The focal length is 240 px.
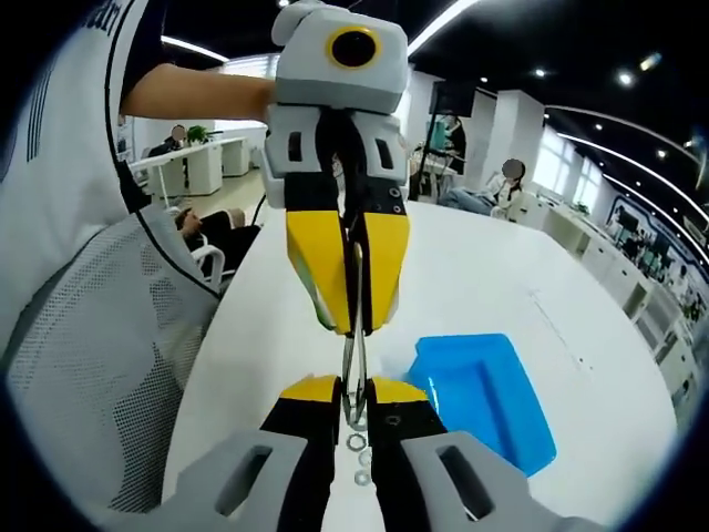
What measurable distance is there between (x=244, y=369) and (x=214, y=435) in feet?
0.269

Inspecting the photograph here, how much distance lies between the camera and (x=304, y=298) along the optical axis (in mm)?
320

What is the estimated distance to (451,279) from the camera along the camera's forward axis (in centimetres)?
41.0

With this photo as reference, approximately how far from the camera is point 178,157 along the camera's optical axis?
2371 mm

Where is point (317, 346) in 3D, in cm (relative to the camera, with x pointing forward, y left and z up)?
(25.7, 4.5, -8.6)

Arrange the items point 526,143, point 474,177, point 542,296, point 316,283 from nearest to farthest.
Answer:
point 316,283 → point 542,296 → point 526,143 → point 474,177

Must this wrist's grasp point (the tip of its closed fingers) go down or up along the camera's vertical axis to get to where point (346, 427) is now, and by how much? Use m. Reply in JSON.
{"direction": "down", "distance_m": 0.082}

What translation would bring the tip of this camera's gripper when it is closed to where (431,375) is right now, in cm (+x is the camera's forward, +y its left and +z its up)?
(11.1, -8.1, -5.5)

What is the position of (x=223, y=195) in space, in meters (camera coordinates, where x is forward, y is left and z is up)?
(2.715, 1.817, 1.035)

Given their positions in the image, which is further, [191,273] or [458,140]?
[458,140]

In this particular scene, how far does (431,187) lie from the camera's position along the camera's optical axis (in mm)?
2211

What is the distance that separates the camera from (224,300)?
0.941 feet

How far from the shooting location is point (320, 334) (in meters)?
0.272

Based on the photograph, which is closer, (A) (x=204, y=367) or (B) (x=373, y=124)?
(B) (x=373, y=124)

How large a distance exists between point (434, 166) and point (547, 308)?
1.997m

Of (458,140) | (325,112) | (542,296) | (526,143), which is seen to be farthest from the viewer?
(526,143)

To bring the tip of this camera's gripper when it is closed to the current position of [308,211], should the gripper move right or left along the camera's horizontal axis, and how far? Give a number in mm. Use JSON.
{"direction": "left", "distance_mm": 23}

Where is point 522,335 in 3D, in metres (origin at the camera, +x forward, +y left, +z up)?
(0.305, -0.274, -0.105)

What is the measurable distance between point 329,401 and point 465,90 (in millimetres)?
2065

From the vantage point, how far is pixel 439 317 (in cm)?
32.3

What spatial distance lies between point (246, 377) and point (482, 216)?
935 mm

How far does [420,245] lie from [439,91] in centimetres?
181.5

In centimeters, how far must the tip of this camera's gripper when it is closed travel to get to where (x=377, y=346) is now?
14.7

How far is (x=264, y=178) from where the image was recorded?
0.321 feet

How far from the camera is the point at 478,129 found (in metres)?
3.496

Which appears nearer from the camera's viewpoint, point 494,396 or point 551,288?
point 494,396

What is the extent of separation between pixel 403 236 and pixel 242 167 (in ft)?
13.931
